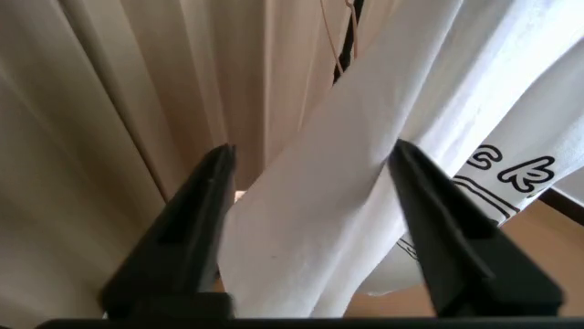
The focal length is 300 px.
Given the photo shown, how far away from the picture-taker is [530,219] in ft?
4.495

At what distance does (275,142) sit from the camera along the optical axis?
1135 mm

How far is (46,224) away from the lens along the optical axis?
0.638 meters

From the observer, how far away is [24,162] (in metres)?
0.523

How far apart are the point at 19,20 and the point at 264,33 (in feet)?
1.551

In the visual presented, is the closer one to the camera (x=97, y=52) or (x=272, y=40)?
(x=97, y=52)

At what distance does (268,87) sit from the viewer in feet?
2.933

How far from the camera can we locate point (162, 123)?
70.2cm

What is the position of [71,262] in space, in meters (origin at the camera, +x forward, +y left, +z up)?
(0.774, 0.574, -0.261)

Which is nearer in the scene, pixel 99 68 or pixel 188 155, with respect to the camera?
pixel 99 68

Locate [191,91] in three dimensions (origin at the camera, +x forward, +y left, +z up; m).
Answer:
(0.701, 0.232, 0.171)

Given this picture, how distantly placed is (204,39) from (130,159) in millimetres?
325

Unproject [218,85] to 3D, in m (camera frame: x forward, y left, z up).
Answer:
(0.750, 0.178, 0.199)

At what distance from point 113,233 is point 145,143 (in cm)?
31.2

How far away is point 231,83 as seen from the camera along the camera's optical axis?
2.546 feet

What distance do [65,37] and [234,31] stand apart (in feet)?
1.082

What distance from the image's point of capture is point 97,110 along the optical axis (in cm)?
55.6

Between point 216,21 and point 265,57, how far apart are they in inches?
7.63

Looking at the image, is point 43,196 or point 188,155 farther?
point 188,155

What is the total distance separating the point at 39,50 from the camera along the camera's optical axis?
0.434 m

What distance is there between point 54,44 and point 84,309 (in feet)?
2.892
